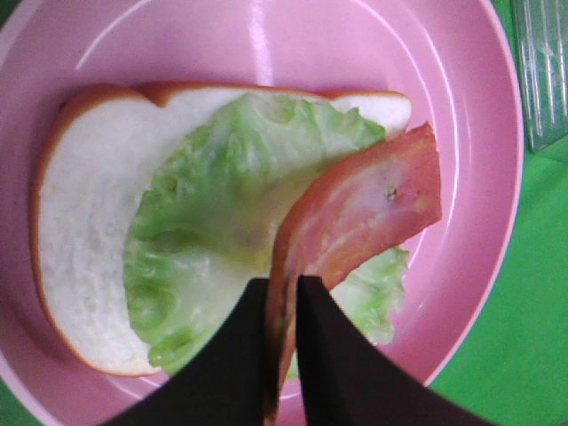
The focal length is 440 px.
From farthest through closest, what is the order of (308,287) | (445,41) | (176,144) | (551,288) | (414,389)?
1. (551,288)
2. (445,41)
3. (176,144)
4. (308,287)
5. (414,389)

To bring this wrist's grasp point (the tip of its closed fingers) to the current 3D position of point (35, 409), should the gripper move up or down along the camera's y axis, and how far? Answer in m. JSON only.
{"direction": "down", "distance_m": 0.030}

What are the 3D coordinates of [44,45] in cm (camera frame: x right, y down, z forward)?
(-6.2, -3.9, 11.5)

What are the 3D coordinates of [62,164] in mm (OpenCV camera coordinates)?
(-61, -8, 122)

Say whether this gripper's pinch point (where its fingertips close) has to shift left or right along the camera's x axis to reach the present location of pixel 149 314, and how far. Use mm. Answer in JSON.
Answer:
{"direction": "left", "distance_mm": 41}

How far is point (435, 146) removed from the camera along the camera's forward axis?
0.178 m

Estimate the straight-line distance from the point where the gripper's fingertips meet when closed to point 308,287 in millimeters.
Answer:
16

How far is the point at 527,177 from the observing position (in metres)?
0.250

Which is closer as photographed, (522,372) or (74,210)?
(74,210)

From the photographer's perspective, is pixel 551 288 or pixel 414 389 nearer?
pixel 414 389

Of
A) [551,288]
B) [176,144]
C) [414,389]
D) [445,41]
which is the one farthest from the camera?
[551,288]

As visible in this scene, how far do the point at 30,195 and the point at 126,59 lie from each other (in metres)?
0.049

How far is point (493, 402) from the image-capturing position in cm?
28.0

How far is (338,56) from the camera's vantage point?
172 mm

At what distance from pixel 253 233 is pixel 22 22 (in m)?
0.084

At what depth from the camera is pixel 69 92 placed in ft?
0.421

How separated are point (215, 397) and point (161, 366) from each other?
8.6 cm

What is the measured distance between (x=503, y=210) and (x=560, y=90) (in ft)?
0.264

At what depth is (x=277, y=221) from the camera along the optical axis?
14.6 centimetres

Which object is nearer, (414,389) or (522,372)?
(414,389)

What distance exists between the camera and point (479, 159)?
0.202 m

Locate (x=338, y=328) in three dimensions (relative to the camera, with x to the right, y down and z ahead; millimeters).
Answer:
(11, 27, 89)

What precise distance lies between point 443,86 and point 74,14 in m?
0.145

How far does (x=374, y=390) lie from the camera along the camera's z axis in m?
0.068

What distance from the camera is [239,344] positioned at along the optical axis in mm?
83

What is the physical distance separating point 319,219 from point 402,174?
0.150 ft

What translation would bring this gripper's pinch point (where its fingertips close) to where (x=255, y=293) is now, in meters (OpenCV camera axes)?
(-0.007, -0.008, -0.016)
